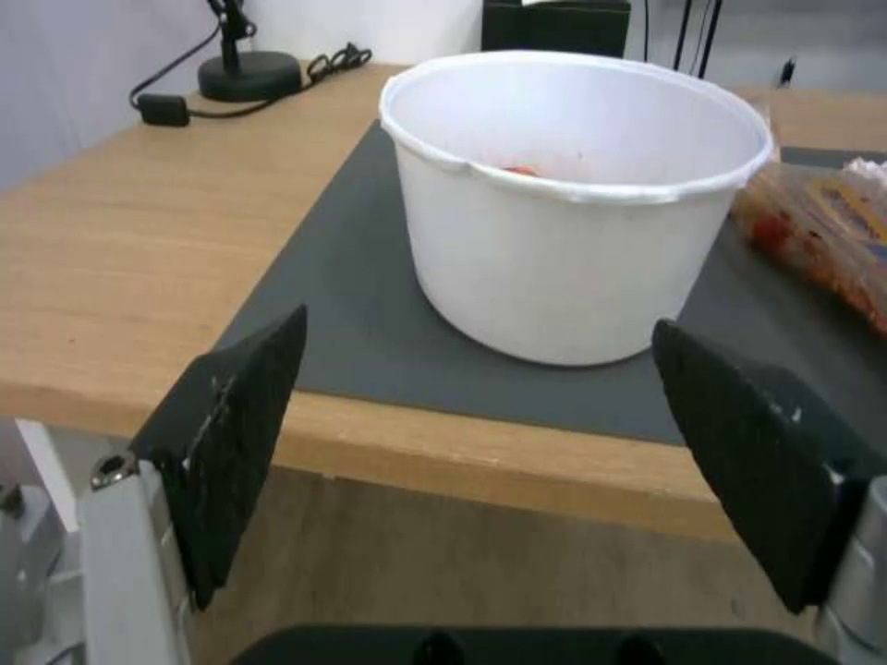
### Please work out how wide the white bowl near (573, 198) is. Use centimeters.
17.0cm

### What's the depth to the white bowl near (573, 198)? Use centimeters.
19.1cm

